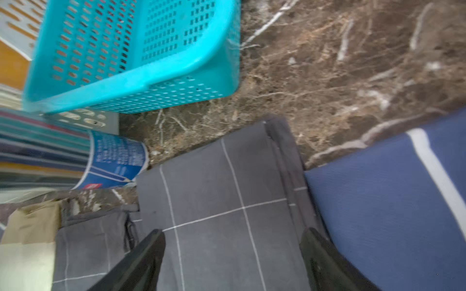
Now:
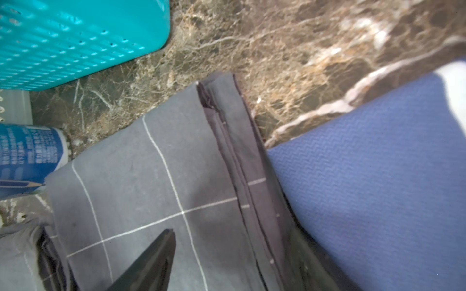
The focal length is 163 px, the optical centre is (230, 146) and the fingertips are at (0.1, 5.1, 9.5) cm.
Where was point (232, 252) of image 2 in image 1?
[280, 237]
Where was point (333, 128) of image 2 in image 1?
[349, 161]
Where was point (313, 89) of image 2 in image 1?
[340, 131]
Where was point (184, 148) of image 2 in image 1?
[250, 163]
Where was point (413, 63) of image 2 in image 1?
[406, 121]
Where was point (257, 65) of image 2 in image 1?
[300, 112]
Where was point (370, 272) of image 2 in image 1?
[371, 251]
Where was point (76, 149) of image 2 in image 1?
[153, 158]
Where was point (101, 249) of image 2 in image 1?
[173, 232]
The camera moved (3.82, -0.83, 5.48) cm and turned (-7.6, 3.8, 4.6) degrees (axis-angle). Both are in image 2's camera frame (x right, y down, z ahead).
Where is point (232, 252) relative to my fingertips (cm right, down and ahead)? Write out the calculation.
Match in image 1: (280, 237)
Lens distortion: small
Without the rotation = (280, 237) rotated by (7.6, -3.8, -4.6) degrees = (272, 206)
Shift in y = 206 − 252 = -46 px
Pixels from centre = 206 − 146 = 60 px
Depth = (focal length × move down − pixels from centre × move ahead) / shift = (163 × (-0.83) − 60 × 5.48) / (-46) = (-135.29 − 328.8) / (-46) = -464.09 / (-46) = 10.1 cm
Right of the camera ≈ 0.1 cm
Down from the camera ≈ 6.2 cm
From the fingertips = (right, down, depth) − fingertips = (0.1, 6.2, 10.1) − (0.1, 5.1, 9.5) = (0.0, 1.1, 0.6) cm
If I closed now, would that point be between the fingertips? maybe
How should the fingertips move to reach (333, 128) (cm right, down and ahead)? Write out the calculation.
Match in image 1: (349, 161)
Lens distortion: small
Without the rotation = (349, 161) rotated by (7.6, -3.8, -4.6) degrees = (333, 130)
Shift in y = 130 − 128 = 2 px, too small to triangulate
Depth ≈ 8.1 cm
Right of the camera = (x − centre x) × depth / focal length = (333 − 230) × 8.1 / 163 = 5.1 cm
Down from the camera = (y − centre y) × depth / focal length = (128 − 146) × 8.1 / 163 = -0.9 cm
From the fingertips = (right, down, depth) − fingertips = (5.1, -0.9, 8.1) − (0.1, 5.1, 9.5) = (5.0, -6.0, -1.4) cm
If I closed now, would that point be between the fingertips? no
